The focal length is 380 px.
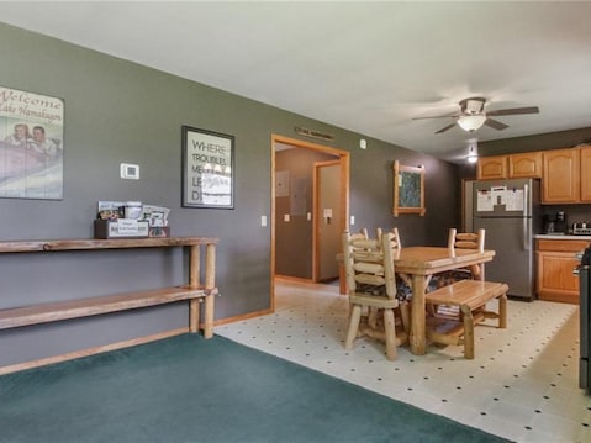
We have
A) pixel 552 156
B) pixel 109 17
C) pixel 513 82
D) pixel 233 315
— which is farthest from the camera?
pixel 552 156

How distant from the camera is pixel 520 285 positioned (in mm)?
4777

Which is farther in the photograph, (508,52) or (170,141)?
(170,141)

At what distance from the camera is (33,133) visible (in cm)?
281

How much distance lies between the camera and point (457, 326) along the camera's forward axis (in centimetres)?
343

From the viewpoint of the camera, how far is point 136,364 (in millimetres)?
2824

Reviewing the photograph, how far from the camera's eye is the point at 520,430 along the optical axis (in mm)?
1810

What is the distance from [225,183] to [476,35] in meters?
2.54

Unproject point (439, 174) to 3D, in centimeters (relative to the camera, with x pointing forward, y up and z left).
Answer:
(732, 93, -286)

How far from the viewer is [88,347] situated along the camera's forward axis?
3.04 m

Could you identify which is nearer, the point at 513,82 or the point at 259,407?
the point at 259,407

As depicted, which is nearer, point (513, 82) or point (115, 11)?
point (115, 11)

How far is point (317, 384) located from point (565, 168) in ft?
14.9

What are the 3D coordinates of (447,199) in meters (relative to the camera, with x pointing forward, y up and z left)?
(7.53, 0.45, -3.09)

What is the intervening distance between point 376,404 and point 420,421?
0.27 m

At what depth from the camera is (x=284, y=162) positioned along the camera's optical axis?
6.92 m

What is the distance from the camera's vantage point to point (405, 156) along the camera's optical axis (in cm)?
634

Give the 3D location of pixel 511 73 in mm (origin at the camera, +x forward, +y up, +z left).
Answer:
(3150, 1278, -1864)

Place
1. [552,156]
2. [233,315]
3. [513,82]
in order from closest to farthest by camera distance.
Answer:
[513,82]
[233,315]
[552,156]

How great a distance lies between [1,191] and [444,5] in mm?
3073

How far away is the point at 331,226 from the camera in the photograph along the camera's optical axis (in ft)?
21.1

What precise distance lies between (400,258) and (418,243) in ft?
12.8

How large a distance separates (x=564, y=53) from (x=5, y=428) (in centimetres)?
424
